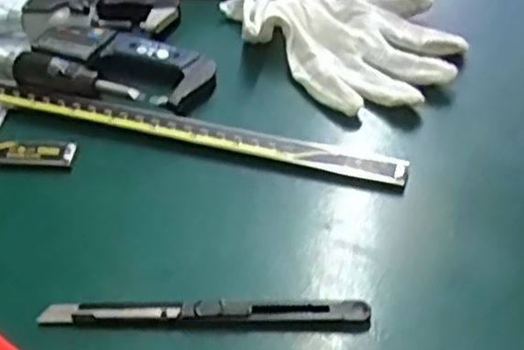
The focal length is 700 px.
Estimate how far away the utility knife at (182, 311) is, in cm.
32.6
